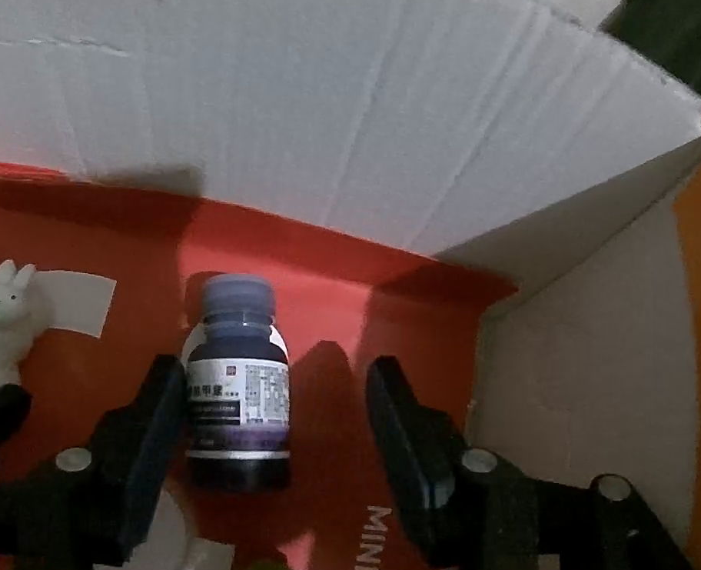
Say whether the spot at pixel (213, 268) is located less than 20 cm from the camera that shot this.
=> yep
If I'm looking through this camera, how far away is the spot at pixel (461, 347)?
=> 16.6 cm
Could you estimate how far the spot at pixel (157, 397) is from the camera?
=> 9.5 cm
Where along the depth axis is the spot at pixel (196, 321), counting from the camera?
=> 14.2 cm
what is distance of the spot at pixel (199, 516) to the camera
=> 12.4 cm
